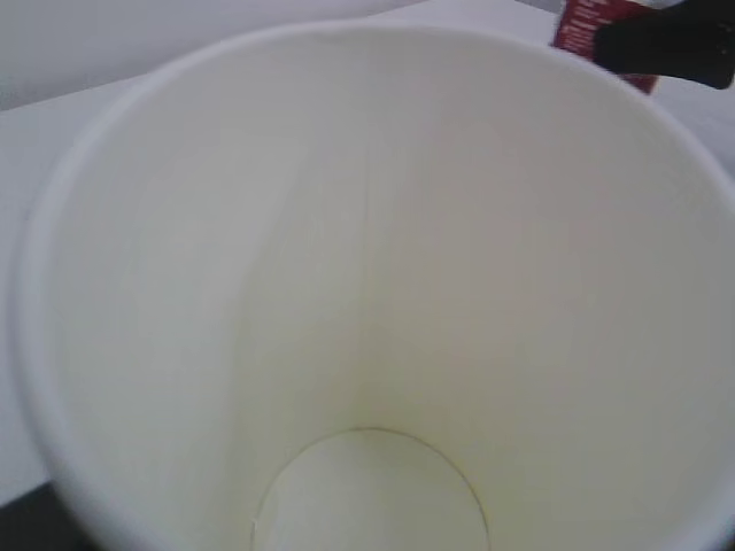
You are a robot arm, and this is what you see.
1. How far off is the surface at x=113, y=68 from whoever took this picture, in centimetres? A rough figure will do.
45 cm
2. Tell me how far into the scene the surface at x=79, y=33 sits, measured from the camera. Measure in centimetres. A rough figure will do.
42 cm
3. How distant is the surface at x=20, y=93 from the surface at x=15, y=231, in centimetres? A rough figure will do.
17 cm
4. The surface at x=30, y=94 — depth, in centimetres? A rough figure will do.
41 cm
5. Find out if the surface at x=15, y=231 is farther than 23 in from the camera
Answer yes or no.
no
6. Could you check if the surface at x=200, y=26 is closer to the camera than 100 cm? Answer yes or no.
yes
